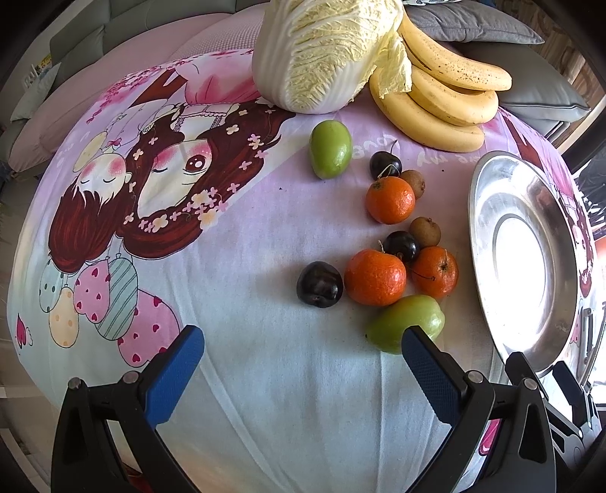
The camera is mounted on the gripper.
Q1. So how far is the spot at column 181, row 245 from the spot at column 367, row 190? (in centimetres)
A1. 15.7 cm.

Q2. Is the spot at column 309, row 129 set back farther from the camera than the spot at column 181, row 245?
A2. Yes.

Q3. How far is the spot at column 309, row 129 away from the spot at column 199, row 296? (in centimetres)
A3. 17.8 cm.

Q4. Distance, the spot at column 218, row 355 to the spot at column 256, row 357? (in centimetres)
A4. 2.7 cm.

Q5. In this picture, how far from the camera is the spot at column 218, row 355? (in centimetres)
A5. 14.4 cm.

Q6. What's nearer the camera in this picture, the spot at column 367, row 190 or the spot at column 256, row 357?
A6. The spot at column 256, row 357.

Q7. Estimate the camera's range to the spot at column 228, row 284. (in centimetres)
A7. 15.8 cm.

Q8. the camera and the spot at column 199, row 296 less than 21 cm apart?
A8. Yes.

